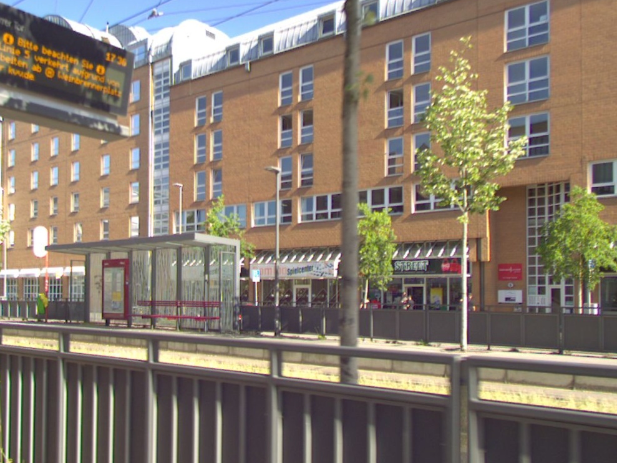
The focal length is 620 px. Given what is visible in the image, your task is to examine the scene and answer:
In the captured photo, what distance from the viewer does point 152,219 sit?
48867 millimetres

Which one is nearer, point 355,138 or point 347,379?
point 355,138

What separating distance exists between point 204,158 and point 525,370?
133 ft

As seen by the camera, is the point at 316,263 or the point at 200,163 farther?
the point at 200,163

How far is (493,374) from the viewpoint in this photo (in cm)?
1077

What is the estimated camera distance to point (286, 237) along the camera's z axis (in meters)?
41.3

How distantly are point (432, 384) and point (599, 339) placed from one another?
4547 mm

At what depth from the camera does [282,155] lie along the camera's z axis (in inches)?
1656

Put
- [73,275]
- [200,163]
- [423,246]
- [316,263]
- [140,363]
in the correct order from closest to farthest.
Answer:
[140,363] → [423,246] → [316,263] → [200,163] → [73,275]

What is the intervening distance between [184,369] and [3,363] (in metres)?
3.65

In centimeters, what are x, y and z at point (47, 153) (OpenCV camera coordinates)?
(-2517, -739, 5759)

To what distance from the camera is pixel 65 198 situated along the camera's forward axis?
182 ft

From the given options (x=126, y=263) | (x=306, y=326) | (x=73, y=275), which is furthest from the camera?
(x=73, y=275)

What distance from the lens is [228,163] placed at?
1758 inches

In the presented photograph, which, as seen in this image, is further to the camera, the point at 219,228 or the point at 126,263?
the point at 219,228

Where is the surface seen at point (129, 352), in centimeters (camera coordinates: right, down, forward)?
(-444, 292, 1488)

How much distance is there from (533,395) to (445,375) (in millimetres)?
2105

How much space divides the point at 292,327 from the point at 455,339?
449 cm

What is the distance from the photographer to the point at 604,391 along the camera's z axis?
9.88 m

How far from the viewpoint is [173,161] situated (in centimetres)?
4776

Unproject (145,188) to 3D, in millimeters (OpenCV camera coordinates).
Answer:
(-13261, -3399, 49365)

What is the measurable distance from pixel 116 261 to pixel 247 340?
7654 millimetres

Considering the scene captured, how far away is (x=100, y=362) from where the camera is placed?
1190 cm
